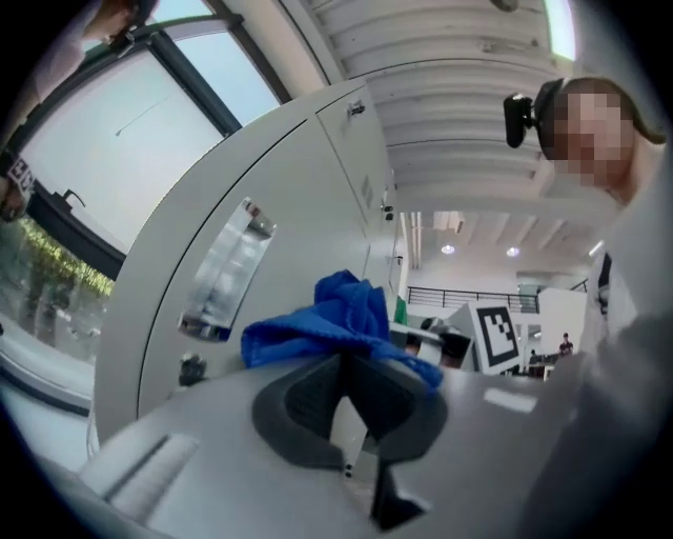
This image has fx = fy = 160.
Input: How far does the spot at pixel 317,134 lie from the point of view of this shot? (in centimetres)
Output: 18.0
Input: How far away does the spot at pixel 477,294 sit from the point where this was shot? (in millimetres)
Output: 4816
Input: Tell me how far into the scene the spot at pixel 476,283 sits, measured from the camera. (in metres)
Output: 4.792
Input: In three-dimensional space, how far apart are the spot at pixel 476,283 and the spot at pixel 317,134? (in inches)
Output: 273.6
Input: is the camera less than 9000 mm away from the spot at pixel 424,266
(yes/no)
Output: yes
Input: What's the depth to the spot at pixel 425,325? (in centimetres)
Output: 17.4
